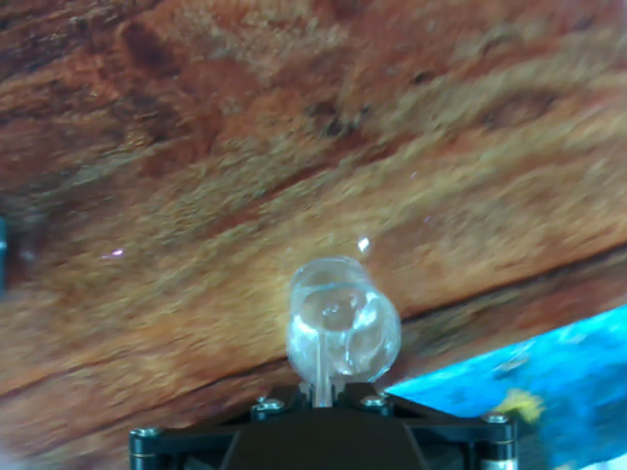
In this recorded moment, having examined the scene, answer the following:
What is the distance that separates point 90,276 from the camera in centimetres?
53.1

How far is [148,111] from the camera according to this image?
1.657 feet

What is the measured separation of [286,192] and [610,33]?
32.0cm

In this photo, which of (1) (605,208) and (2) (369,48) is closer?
(2) (369,48)

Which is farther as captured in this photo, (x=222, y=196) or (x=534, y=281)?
(x=534, y=281)

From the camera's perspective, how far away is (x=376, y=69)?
1.683ft

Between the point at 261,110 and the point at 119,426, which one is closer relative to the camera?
the point at 261,110

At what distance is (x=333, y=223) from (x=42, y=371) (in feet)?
0.981

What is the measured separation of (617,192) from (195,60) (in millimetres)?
402

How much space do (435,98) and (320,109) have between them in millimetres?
102

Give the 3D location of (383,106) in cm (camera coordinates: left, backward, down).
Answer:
(-6.2, -52.0, -11.3)

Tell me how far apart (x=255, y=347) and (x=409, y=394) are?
6.27 inches

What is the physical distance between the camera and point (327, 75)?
20.10 inches

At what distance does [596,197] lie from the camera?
551 mm

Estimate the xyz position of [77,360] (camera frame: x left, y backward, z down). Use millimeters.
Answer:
(216, -547, 116)

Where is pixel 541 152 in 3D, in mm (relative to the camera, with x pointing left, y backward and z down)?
(-209, -539, -76)

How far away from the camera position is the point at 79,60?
0.493 m

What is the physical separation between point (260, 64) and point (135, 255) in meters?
0.200

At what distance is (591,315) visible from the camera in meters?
0.574

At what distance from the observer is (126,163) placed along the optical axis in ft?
1.682

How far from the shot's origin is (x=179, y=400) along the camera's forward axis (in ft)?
1.843
